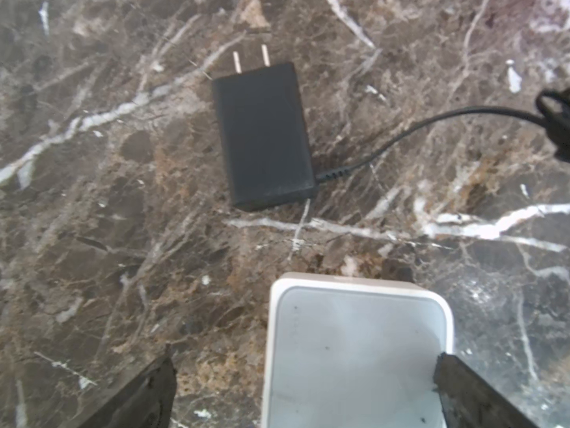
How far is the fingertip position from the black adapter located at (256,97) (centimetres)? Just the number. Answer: 10
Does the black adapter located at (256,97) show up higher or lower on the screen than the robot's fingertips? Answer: higher
